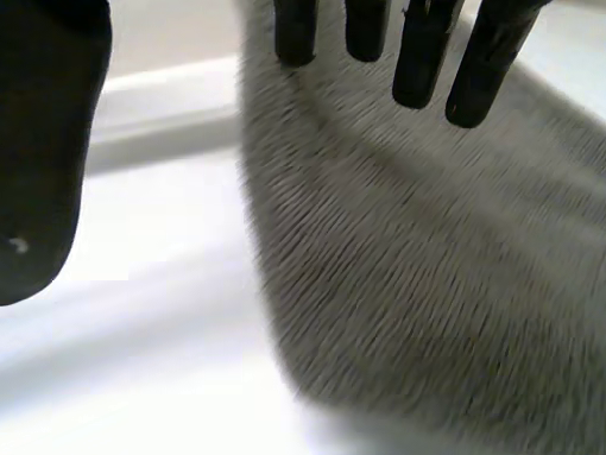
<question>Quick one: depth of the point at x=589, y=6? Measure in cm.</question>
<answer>76.9 cm</answer>
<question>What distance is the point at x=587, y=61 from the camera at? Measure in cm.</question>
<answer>62.0 cm</answer>
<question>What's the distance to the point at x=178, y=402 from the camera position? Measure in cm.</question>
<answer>34.6 cm</answer>
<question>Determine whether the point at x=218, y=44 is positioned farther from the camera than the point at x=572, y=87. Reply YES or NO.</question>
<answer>YES</answer>
